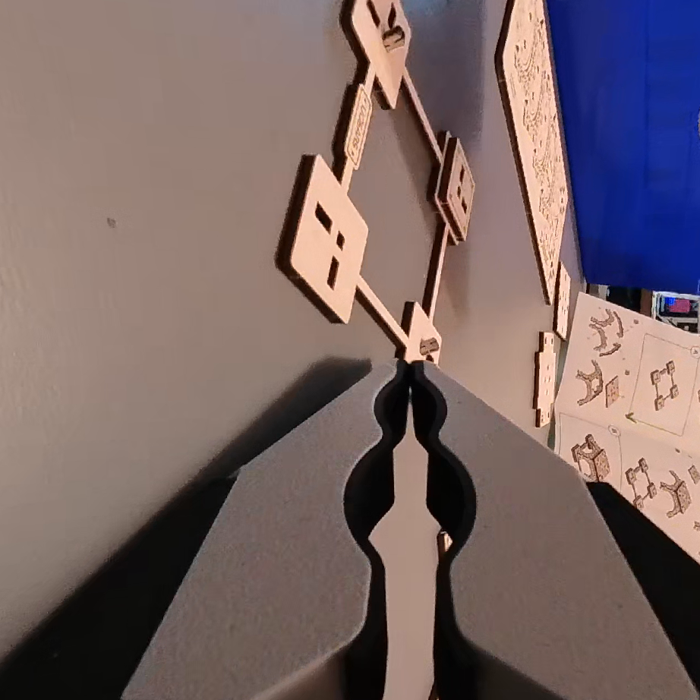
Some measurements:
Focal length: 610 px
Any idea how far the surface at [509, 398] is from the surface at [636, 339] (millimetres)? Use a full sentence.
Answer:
The straight-line distance between the surface at [509, 398] and the surface at [636, 339] is 204 millimetres.
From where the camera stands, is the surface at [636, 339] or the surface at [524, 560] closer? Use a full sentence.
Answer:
Looking at the surface at [636, 339] and the surface at [524, 560], the camera sits closer to the surface at [524, 560].
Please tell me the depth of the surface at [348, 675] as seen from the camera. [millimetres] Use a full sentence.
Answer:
The surface at [348, 675] lies at roughly 67 millimetres from the camera.
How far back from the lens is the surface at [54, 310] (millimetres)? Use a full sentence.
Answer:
The depth of the surface at [54, 310] is 79 millimetres.
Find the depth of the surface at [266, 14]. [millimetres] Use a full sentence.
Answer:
The camera is separated from the surface at [266, 14] by 117 millimetres.
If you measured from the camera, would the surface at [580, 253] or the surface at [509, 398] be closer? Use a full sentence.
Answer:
Looking at the surface at [580, 253] and the surface at [509, 398], what sits nearer the lens is the surface at [509, 398].
